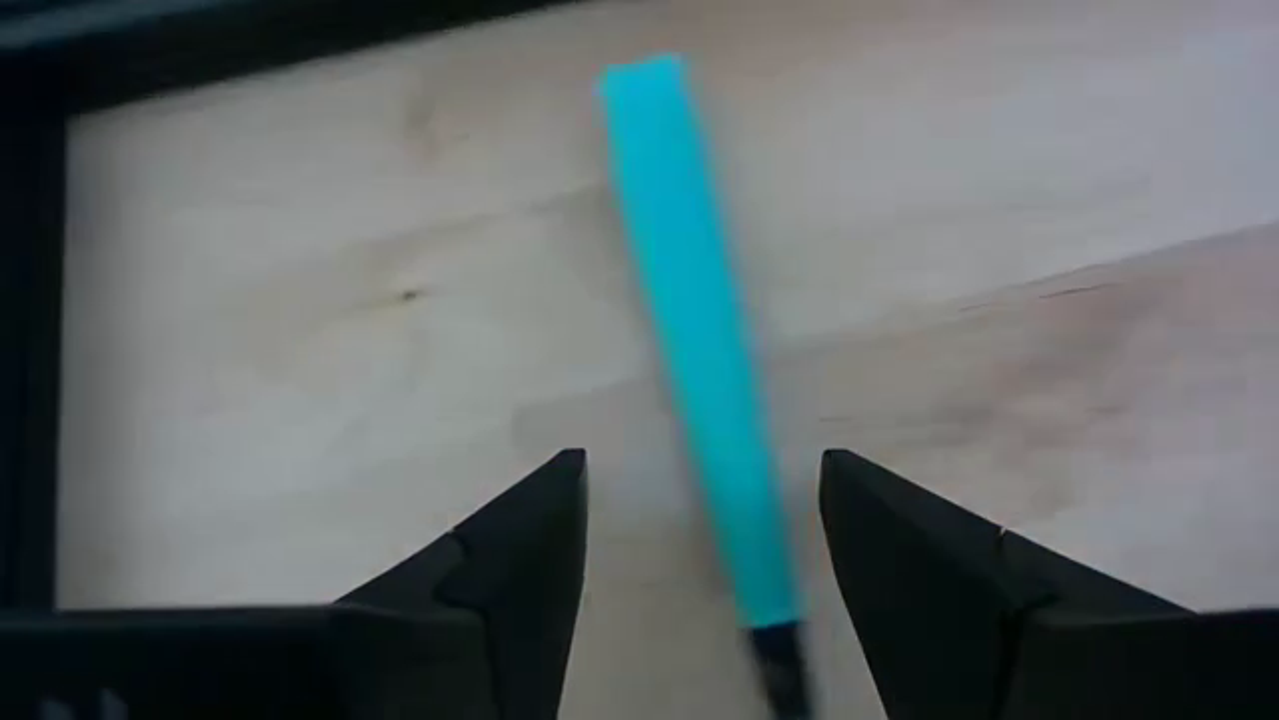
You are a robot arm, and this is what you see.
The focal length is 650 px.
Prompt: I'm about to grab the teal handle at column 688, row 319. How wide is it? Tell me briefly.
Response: Close to 1.5cm.

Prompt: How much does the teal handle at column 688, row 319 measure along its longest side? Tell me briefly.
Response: Somewhere around 11.0cm.

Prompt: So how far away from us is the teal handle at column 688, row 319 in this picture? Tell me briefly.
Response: The camera is 11.9cm from the teal handle at column 688, row 319.

